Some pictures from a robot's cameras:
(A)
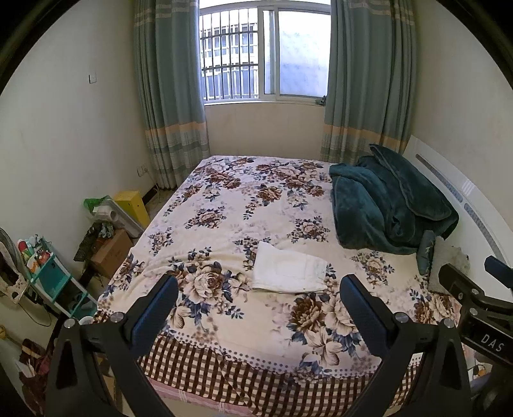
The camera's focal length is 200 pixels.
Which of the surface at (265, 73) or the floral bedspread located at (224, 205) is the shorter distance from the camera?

The floral bedspread located at (224, 205).

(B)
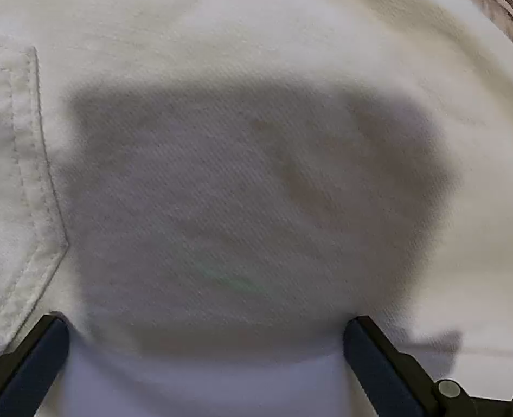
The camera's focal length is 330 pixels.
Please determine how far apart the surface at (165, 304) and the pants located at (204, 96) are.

6.2 cm.

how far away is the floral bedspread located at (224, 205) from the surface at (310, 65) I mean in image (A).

152.4 cm.

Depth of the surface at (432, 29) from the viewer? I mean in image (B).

11.2 cm.

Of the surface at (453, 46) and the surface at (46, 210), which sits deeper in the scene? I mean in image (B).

The surface at (453, 46).

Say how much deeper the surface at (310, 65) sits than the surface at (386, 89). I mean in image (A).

23.4 cm.

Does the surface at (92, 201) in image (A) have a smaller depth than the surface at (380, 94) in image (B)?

No.

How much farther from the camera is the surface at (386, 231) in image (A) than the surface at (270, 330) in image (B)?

74.0 cm.

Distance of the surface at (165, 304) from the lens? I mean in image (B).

9.0 cm.

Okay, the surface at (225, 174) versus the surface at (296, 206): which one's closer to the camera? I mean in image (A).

The surface at (296, 206).

